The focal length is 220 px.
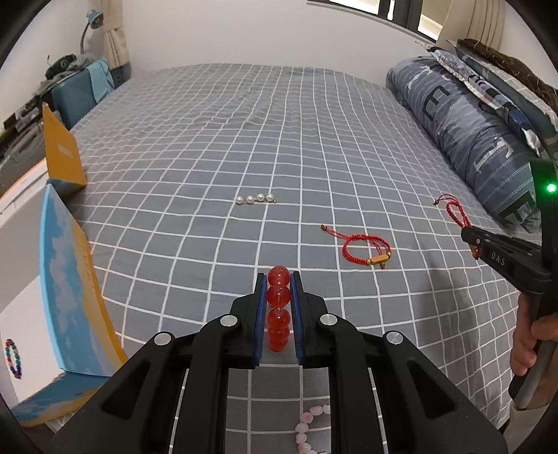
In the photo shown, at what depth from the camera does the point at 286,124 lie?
52.3 centimetres

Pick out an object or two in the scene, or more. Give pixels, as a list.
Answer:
- red bead bracelet (278,297)
- open box (66,279)

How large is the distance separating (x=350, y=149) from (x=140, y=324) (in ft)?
1.743

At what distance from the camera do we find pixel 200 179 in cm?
34.6

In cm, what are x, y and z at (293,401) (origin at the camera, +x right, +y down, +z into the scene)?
(1.6, 16.5, 15.7)

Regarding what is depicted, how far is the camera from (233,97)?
2.097ft

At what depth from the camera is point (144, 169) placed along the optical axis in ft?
1.167

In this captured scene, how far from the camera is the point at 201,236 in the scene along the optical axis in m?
0.269

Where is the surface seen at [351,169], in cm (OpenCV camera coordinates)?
(15.3, -12.4, 41.5)

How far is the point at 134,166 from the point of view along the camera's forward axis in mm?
364

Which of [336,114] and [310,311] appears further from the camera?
[336,114]

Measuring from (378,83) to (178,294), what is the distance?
4.005 ft

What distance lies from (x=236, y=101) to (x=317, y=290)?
0.645 meters

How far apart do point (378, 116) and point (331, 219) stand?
0.602 metres

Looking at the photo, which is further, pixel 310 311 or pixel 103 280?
pixel 103 280

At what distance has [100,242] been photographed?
0.239 meters

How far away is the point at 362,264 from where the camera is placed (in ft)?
0.856

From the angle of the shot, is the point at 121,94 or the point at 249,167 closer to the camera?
the point at 249,167
